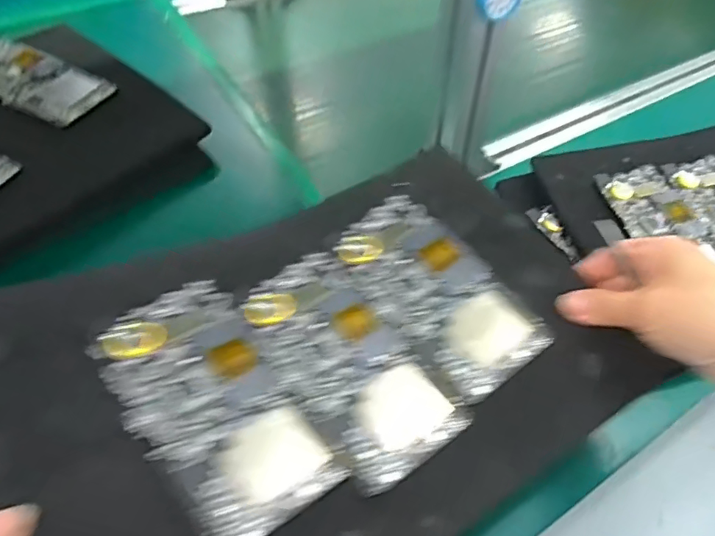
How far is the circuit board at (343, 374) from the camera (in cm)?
30.8
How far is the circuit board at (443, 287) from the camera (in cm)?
33.4
